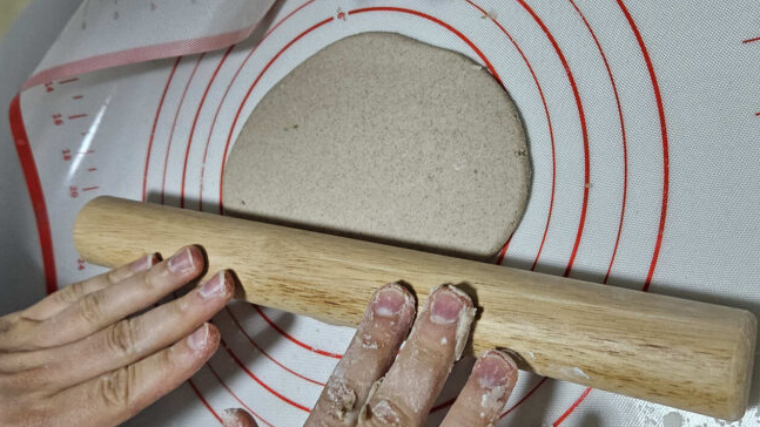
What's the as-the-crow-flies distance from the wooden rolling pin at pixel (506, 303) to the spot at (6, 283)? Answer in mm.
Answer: around 256 millimeters
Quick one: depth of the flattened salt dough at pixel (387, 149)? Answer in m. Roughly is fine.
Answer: around 0.30 meters
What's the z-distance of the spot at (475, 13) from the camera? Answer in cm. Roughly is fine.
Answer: around 31 centimeters
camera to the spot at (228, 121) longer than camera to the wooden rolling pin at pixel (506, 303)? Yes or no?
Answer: yes
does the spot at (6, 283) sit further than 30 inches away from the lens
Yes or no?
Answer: no
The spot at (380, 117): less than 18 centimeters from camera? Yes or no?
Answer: no
